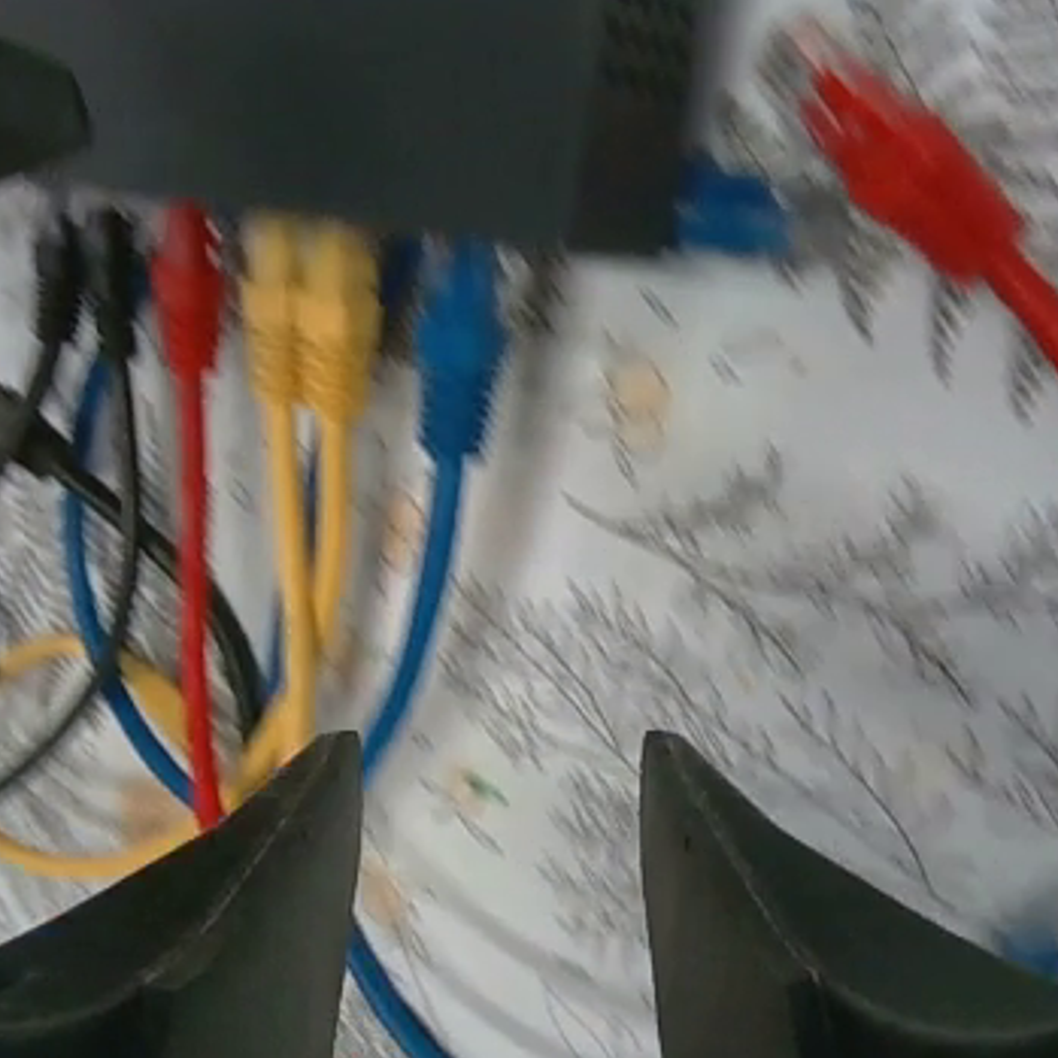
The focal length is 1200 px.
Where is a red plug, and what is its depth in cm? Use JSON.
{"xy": [910, 171], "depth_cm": 16.0}
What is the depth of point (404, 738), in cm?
25.6
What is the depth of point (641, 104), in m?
0.161
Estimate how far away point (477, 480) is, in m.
0.228
